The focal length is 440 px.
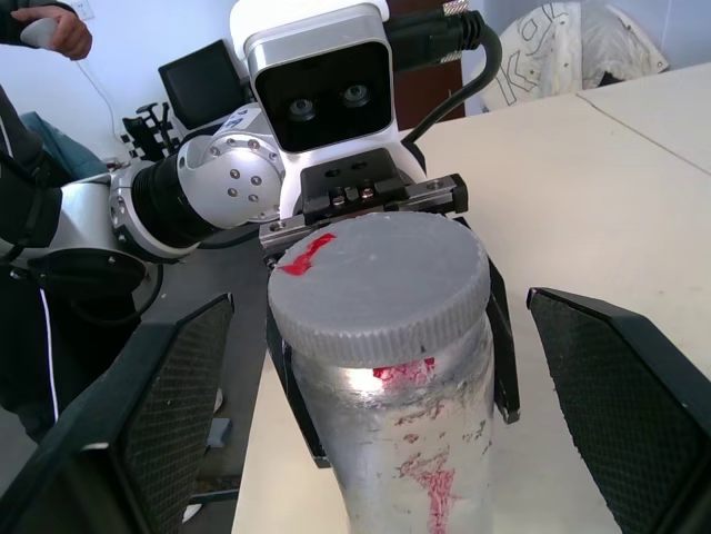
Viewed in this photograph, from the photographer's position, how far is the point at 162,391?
6.5 cm

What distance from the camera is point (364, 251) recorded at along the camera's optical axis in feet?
0.309

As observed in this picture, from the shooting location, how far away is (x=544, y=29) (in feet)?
3.962

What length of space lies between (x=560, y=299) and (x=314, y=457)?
0.073m

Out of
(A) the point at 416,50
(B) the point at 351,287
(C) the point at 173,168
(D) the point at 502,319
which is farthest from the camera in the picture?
(C) the point at 173,168

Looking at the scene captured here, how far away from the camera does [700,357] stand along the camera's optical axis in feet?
0.804

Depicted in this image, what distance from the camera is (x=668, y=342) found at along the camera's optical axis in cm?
6.8

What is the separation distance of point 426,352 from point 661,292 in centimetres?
29.0

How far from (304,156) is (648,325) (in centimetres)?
13.0

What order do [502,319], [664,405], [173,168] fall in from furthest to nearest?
[173,168], [502,319], [664,405]

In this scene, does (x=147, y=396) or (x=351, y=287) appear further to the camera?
(x=351, y=287)

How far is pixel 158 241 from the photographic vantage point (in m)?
0.270

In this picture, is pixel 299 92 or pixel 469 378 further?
pixel 299 92

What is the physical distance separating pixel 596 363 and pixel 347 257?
0.167ft

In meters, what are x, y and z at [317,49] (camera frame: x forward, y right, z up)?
(0.126, -0.009, 0.063)

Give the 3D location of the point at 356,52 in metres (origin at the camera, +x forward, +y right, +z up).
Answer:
(0.129, 0.002, 0.063)

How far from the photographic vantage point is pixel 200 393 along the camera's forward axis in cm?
7.9

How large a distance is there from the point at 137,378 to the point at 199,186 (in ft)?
0.644

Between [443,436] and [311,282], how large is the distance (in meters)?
0.042

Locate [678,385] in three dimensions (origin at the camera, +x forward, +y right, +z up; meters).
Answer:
(0.060, 0.046, -0.017)

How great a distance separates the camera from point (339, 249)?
0.318 feet

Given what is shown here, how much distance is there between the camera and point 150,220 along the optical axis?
26.0cm

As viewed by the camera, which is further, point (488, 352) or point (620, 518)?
point (488, 352)
